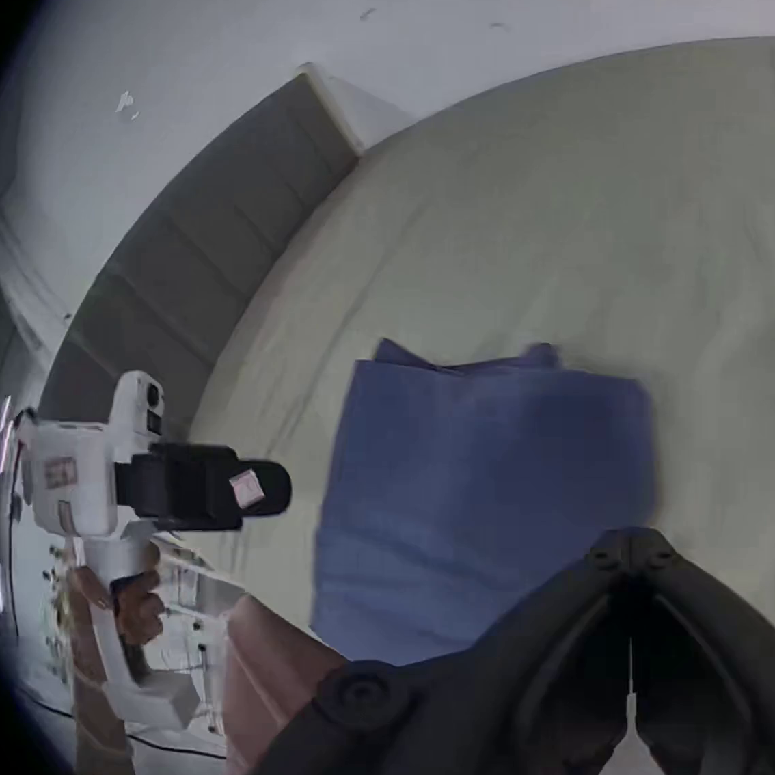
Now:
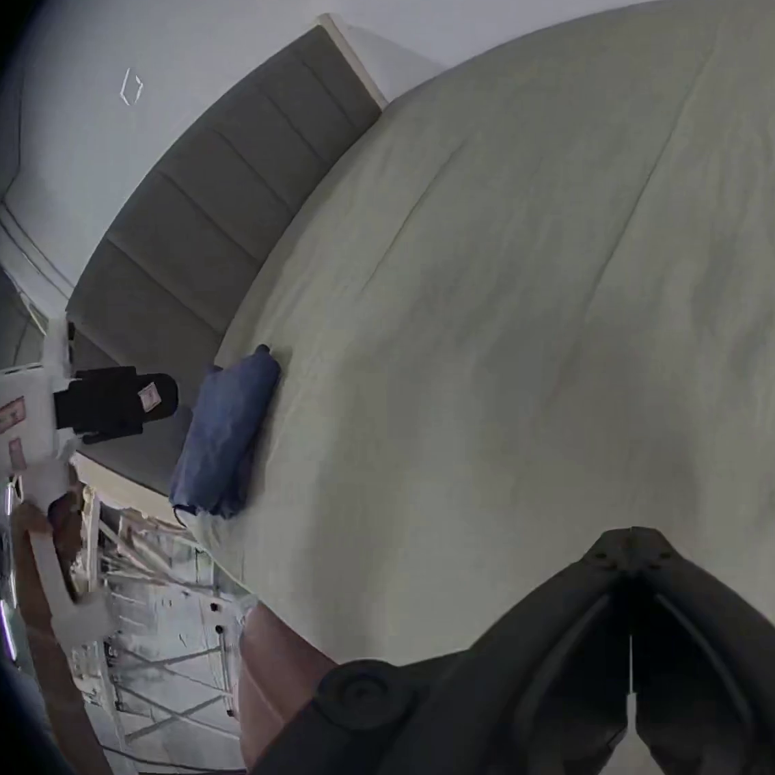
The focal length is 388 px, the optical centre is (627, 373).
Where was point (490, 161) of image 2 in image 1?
[445, 220]
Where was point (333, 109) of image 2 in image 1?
[315, 155]
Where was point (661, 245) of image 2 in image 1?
[562, 294]
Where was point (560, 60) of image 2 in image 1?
[513, 118]
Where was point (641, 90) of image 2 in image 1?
[571, 153]
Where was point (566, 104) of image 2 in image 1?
[510, 166]
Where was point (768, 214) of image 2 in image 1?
[647, 264]
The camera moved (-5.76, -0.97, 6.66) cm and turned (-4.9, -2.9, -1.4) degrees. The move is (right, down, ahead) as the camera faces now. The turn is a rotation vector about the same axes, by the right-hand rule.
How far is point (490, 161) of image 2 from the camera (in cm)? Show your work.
Match in image 1: (445, 220)
Lens distortion: too large to triangulate
Depth ≈ 35.9 cm
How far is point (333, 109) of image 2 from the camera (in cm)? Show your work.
Match in image 1: (315, 155)
Lens distortion: too large to triangulate
Depth ≈ 64.8 cm
